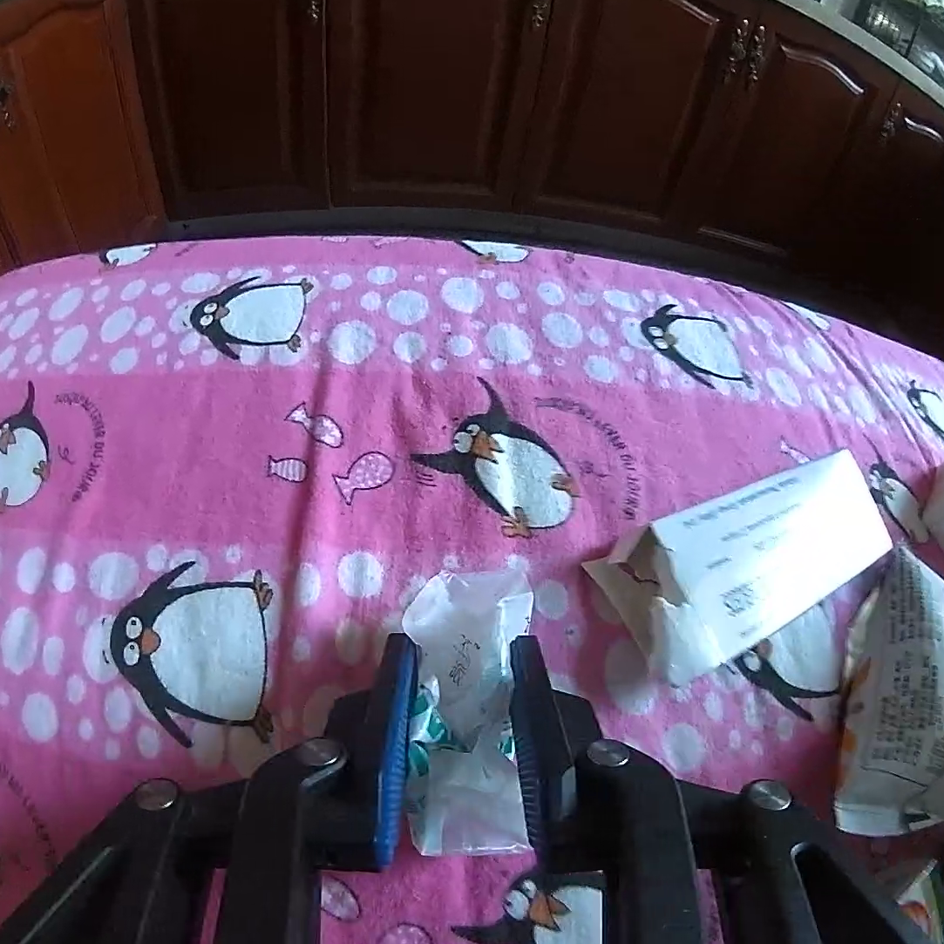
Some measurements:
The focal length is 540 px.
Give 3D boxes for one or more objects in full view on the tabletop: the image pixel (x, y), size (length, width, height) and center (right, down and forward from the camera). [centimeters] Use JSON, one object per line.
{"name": "white cardboard box", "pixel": [698, 586], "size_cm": [12.1, 4.4, 2.0], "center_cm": [9.7, 2.6, 15.7]}

